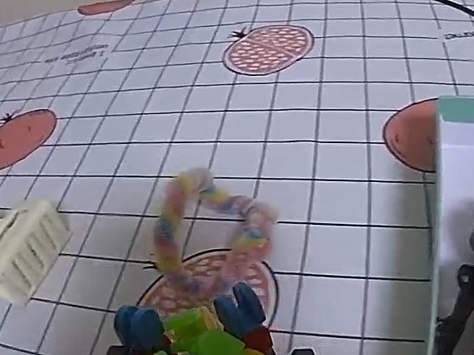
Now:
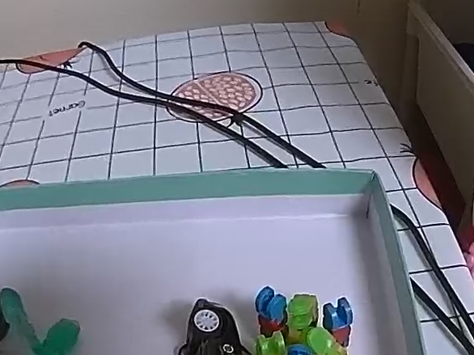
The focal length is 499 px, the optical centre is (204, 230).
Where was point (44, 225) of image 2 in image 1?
out of view
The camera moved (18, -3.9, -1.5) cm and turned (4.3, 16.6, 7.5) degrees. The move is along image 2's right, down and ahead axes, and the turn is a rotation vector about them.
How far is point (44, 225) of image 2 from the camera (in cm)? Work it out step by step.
Match in image 1: out of view, so can't triangulate
Estimated depth ≈ 27.9 cm
